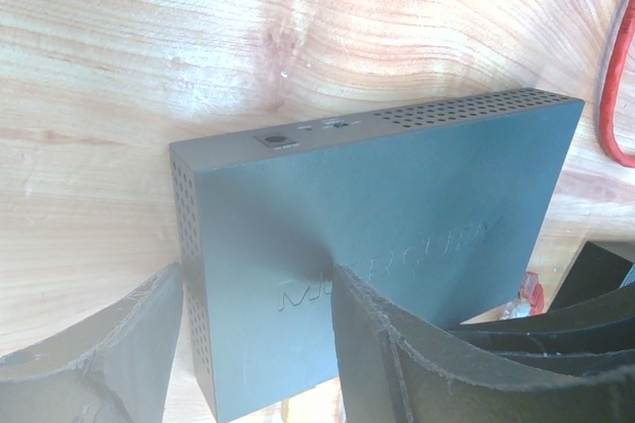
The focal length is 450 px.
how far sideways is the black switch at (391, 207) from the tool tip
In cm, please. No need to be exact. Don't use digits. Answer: five centimetres right
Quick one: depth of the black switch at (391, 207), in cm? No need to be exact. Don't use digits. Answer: fifteen centimetres
